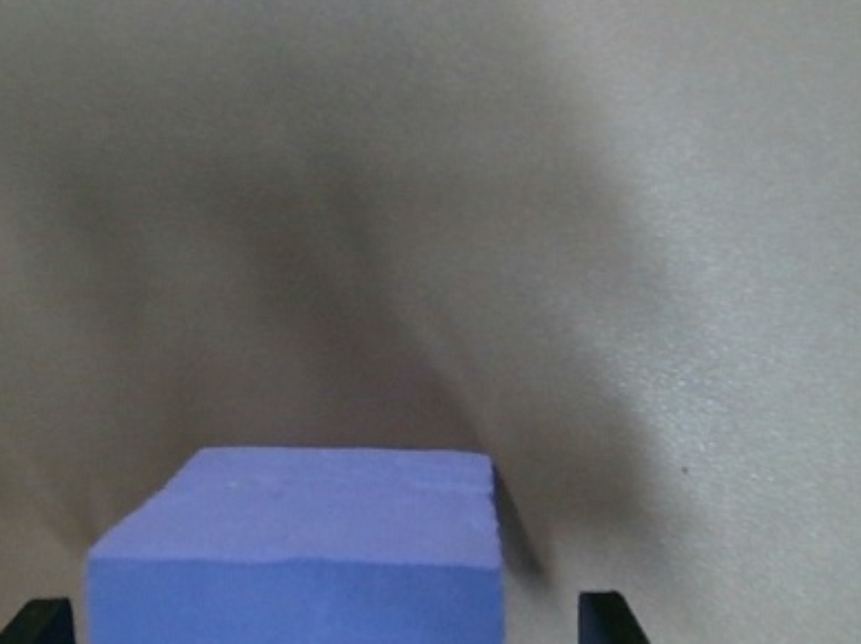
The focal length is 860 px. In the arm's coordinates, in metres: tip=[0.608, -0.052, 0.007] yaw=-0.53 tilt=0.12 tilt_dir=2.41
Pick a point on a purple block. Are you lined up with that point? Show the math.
Purple block: pixel (297, 634)
Where the gripper would land: (329, 605)
Error right in the picture: about 0.003 m
Error up in the picture: about 0.016 m (measured in the arm's xy plane; from this camera angle, the point appears below the landing spot)
Picture right, in the arm's axes = (cos(yaw), sin(yaw)) = (cos(-0.53), sin(-0.53)) = (0.863, -0.506)
Picture up, in the arm's axes = (-sin(yaw), cos(yaw)) = (0.506, 0.863)
Move = error right * picture right + error up * picture up = 0.003 * (0.863, -0.506) + 0.016 * (0.506, 0.863) = (0.011, 0.012) m
Target = tip + move = (0.608, -0.052) + (0.011, 0.012) = (0.619, -0.040) m
Length of the move = sqrt(0.011^2 + 0.012^2) = 0.016 m
Lined up (within 0.02 m)? 0.016 < 0.02, so yes
